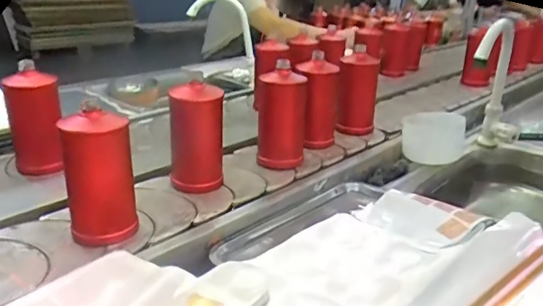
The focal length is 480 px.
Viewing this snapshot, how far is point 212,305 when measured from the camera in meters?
0.478

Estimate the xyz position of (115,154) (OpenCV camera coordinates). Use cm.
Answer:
(-20.2, 0.2, 62.5)

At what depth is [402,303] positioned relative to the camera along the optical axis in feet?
1.788

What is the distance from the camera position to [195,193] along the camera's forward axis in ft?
2.656

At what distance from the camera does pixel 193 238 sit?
668 mm

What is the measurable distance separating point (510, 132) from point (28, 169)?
1010 mm

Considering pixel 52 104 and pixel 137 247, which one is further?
pixel 52 104

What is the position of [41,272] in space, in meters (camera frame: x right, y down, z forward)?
(-0.283, 0.147, 0.594)

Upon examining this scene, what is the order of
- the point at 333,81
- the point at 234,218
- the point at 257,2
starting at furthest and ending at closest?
the point at 257,2, the point at 333,81, the point at 234,218

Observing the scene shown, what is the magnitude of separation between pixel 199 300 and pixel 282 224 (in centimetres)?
29.2

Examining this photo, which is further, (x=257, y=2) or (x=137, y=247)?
(x=257, y=2)

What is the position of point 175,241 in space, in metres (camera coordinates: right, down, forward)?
(-0.131, 0.121, 0.663)

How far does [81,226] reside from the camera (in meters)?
0.643

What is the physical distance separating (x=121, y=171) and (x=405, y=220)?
422mm

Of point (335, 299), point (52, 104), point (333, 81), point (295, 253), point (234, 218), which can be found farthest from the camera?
point (333, 81)

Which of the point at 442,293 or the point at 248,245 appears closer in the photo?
the point at 442,293

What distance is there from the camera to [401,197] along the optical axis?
80.6 cm

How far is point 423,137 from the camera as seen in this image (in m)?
1.132

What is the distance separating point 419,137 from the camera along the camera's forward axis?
3.676 feet

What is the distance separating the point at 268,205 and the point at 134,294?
1.015 feet

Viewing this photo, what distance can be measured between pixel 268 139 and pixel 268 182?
0.118 m

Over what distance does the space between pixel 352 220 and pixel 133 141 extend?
0.502 m

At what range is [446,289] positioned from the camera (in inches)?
23.42
